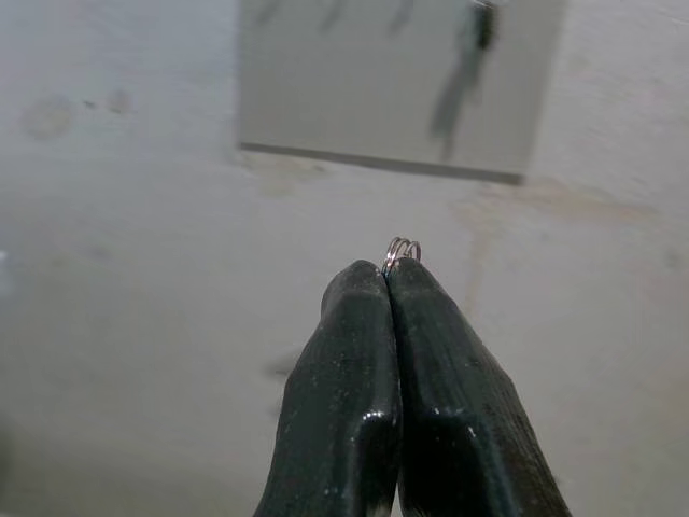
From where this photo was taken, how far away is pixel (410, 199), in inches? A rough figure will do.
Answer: The camera is 17 inches from pixel (410, 199).
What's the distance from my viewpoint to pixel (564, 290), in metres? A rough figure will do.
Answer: Looks like 0.43 metres.
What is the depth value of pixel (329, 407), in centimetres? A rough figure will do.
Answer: Pixel (329, 407) sits about 6 centimetres away.
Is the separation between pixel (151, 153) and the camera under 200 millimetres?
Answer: No.
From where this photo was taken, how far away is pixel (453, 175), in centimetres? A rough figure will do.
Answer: Depth: 42 centimetres.
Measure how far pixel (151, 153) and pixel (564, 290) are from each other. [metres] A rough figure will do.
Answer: Roughly 0.46 metres in a straight line.
